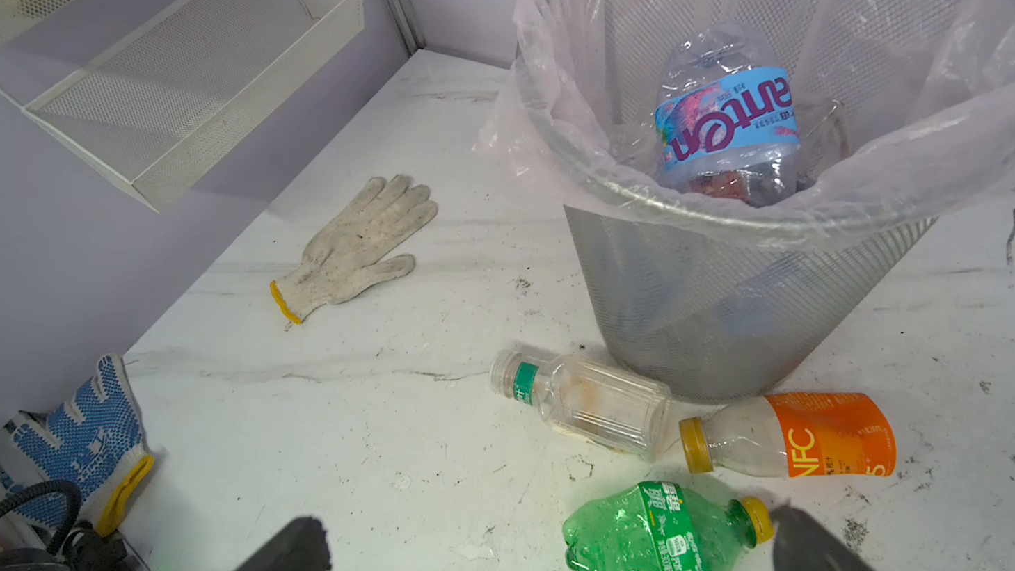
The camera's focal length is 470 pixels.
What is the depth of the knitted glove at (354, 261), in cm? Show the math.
Actual span ≈ 22.6 cm
Edges: (293, 324), (427, 187)
Apparent span = √((427 − 293)² + (324 − 187)²) = 192 px
Distance from the camera = focal length × actual span ÷ apparent span = 470 × 22.6 ÷ 192 = 55.3 cm
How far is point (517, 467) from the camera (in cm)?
42.5
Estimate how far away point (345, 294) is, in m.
0.552
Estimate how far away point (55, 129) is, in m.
0.430
